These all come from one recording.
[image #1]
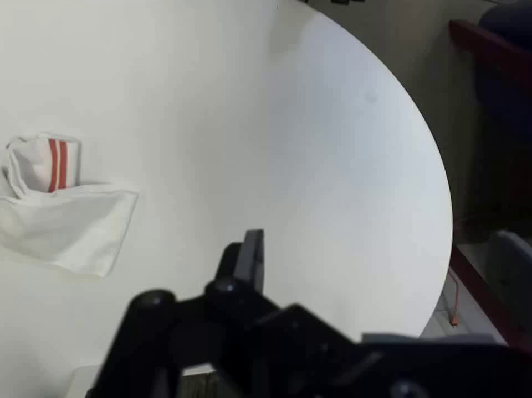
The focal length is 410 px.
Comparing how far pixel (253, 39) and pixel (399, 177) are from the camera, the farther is pixel (399, 177).
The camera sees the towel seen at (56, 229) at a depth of 532 mm.
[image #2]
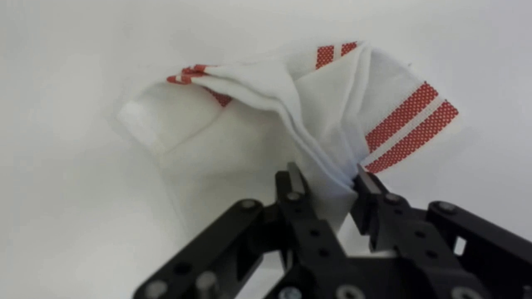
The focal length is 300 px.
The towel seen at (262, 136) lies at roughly 178 mm from the camera.
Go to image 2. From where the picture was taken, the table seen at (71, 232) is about 276 mm away.
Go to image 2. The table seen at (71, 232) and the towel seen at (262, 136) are 216 mm apart.
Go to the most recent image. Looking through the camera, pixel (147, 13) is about 201 mm away.
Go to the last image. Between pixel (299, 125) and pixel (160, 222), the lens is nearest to pixel (299, 125).
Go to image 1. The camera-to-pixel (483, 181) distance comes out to 1372 mm.
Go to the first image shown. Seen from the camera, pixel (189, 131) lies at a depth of 527 mm.
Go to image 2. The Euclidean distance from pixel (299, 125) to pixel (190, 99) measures 81 mm.
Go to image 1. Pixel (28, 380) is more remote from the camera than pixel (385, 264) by 96 mm.
